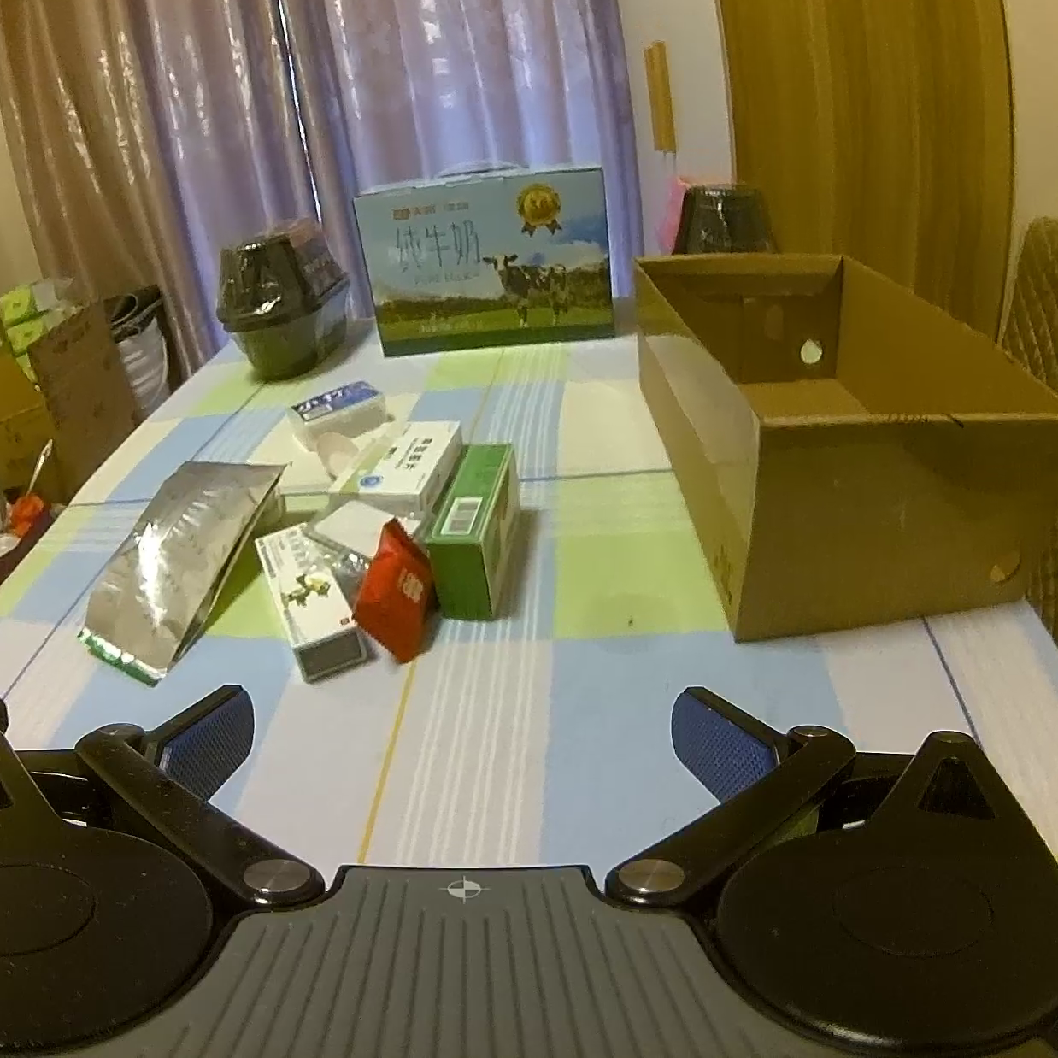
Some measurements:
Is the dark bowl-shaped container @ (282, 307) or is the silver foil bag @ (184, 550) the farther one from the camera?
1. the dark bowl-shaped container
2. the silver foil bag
1
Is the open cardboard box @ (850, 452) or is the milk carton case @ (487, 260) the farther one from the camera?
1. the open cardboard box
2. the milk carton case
2
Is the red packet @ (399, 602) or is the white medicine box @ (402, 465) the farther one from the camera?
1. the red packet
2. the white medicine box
2
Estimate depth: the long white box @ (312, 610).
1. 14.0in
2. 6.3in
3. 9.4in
1
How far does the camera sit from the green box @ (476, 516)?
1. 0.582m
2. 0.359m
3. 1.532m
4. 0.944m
2
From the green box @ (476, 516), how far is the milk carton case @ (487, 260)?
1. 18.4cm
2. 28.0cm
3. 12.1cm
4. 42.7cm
4
